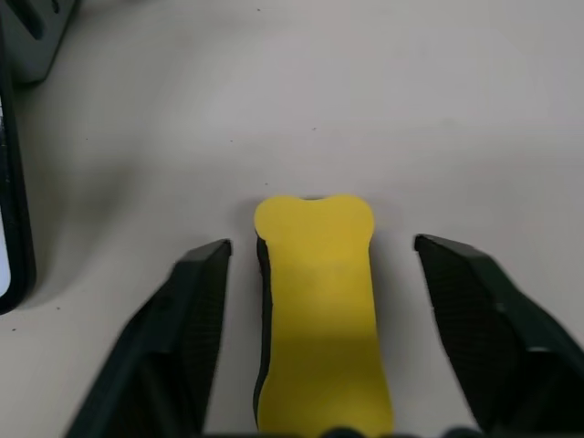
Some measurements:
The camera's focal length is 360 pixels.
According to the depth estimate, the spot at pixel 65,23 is 16.3cm from the camera.
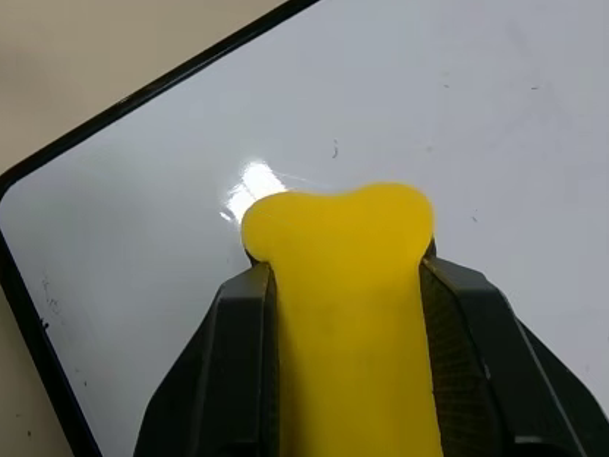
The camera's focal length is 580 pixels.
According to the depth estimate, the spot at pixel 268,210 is 10.7cm from the camera.
